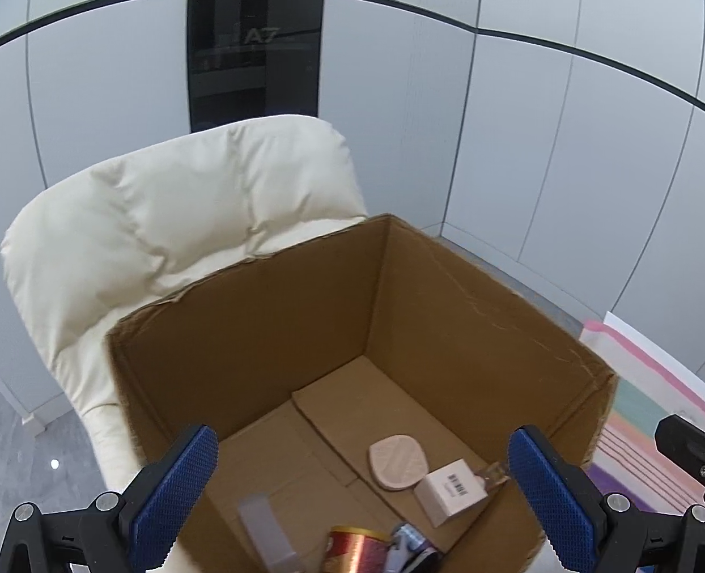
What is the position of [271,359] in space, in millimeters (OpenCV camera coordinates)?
(-83, 74, 345)

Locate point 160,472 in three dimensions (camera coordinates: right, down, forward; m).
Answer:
(-0.051, 0.047, 0.071)

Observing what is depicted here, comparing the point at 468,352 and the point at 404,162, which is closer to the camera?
the point at 468,352

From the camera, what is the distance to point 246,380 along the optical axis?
33.4 centimetres

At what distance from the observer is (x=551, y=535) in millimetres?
62

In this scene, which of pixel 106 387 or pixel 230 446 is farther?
pixel 230 446

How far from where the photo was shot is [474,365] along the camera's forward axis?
1.102 feet

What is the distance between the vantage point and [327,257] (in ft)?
1.072

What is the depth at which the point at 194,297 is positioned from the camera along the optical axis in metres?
0.242

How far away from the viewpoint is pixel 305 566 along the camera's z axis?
0.824ft

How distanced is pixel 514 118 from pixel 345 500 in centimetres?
138.9

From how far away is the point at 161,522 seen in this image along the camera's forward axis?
0.061 m

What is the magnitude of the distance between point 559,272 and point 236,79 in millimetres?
1318

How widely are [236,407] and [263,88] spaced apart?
2.572 ft

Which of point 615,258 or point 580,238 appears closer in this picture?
point 615,258

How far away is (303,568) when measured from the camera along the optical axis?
0.813 ft

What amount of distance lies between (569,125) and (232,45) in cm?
111.2

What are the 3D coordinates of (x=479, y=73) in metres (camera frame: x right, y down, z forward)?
(0.510, -0.898, 1.177)

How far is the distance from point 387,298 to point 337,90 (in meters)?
0.791

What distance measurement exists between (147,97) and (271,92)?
1.071ft

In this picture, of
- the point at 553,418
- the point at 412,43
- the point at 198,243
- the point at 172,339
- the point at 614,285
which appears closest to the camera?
the point at 172,339

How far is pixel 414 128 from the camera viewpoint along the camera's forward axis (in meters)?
1.201

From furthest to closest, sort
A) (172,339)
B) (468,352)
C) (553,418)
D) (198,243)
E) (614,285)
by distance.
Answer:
1. (614,285)
2. (198,243)
3. (468,352)
4. (553,418)
5. (172,339)
